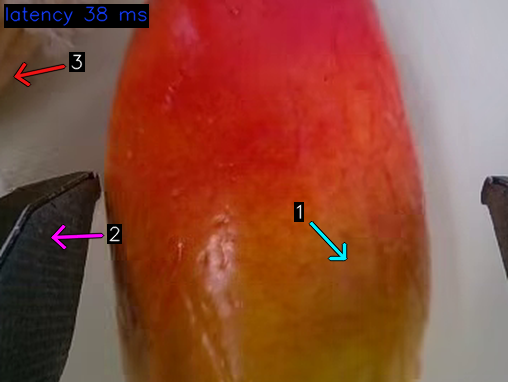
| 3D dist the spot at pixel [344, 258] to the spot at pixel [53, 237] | 40 mm. |
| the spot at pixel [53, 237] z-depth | 76 mm. |
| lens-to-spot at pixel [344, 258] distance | 80 mm. |
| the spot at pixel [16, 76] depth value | 125 mm. |
